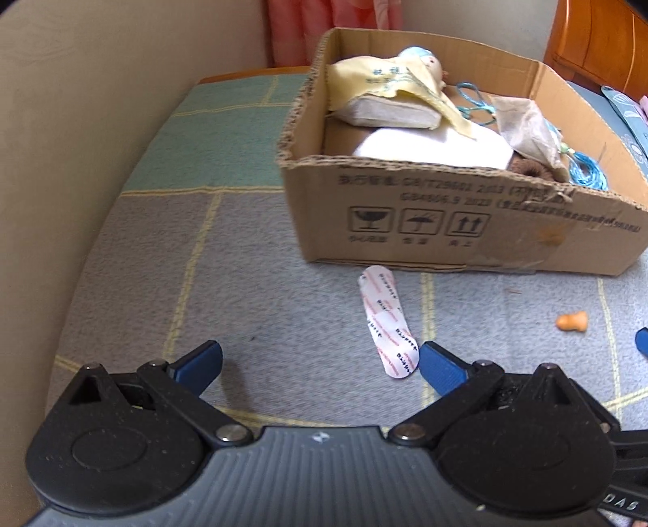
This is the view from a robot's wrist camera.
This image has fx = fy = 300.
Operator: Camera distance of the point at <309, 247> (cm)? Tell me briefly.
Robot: The z-distance from the camera to the point at <309, 247> is 16.2 cm.
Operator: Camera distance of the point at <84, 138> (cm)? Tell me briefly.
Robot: The z-distance from the camera to the point at <84, 138> is 18.1 cm.
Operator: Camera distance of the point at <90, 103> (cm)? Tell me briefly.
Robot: The z-distance from the camera to the point at <90, 103> is 17.5 cm.
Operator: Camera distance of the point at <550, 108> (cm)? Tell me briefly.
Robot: The z-distance from the camera to the point at <550, 108> is 21.9 cm.
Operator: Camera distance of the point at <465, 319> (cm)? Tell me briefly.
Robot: The z-distance from the camera to the point at <465, 319> is 15.5 cm.
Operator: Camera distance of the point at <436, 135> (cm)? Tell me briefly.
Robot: The z-distance from the camera to the point at <436, 135> is 18.7 cm.
